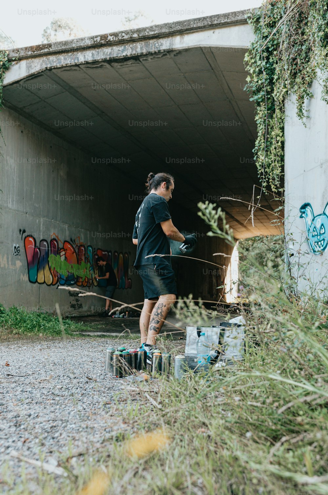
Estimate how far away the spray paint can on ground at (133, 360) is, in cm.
311.5
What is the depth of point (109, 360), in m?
3.242
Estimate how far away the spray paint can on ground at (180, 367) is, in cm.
272.7
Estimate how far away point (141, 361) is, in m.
3.127
